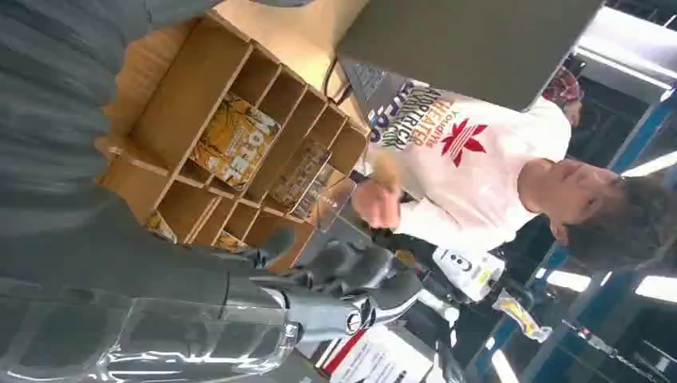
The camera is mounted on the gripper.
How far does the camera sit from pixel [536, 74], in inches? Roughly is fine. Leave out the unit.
12
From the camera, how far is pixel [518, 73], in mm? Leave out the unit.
306
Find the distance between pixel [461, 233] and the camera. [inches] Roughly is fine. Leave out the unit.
37
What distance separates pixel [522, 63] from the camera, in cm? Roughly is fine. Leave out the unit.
31
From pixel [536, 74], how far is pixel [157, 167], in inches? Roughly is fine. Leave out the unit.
12
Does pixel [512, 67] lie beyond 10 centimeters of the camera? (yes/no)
Yes.
